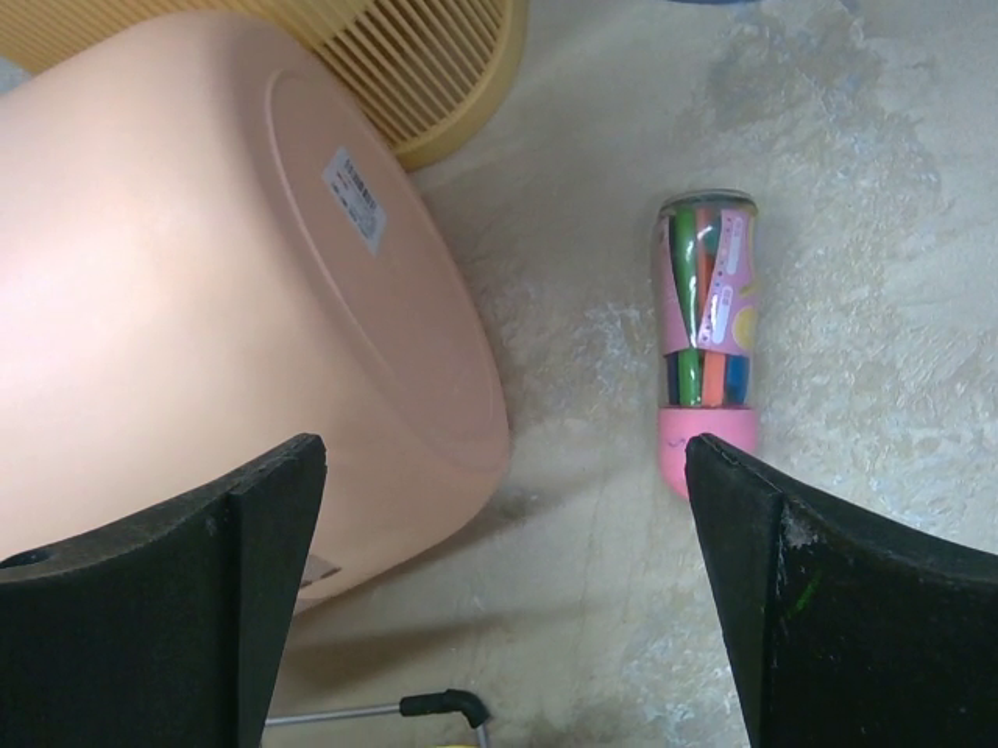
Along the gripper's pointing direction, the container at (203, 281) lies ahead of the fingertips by 3.8 cm.
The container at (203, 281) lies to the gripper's left.
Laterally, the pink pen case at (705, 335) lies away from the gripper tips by 8.5 cm to the right.
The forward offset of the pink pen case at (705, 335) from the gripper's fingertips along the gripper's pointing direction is 9.7 cm.
